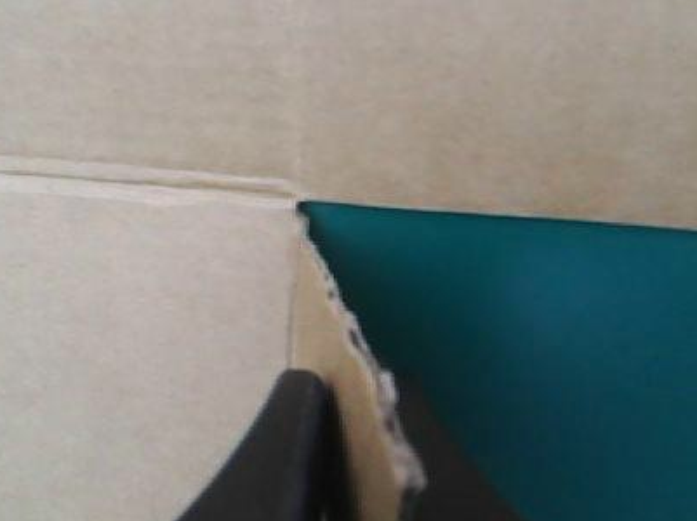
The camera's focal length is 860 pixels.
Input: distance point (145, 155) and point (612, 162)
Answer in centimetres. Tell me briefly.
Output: 8.0 centimeters
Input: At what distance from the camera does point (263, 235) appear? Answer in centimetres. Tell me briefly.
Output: 15.3 centimeters from the camera.
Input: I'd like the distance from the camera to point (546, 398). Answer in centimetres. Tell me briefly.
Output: 15.4 centimeters, roughly.
